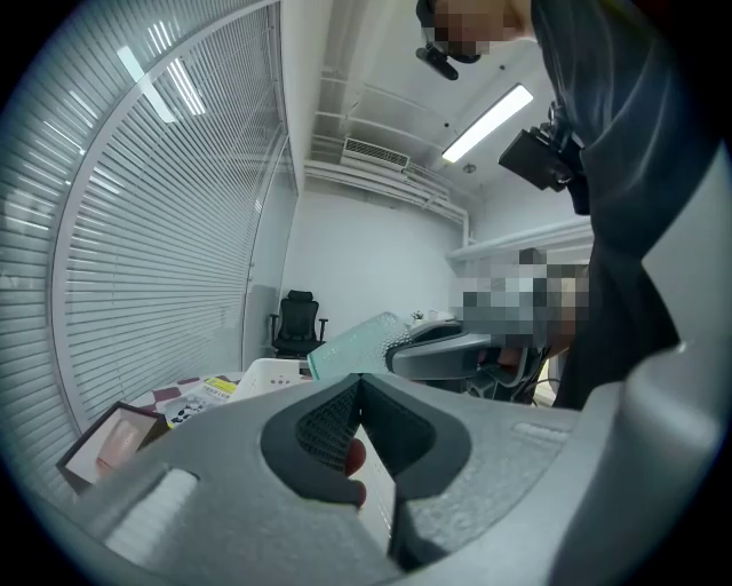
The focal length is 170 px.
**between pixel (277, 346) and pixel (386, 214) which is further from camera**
pixel (386, 214)

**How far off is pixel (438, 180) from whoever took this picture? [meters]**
2.52 metres

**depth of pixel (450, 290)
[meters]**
3.17 metres

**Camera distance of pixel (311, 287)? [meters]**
2.51 metres

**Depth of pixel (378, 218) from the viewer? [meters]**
2.79 metres

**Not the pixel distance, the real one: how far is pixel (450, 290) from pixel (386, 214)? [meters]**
1.88 metres

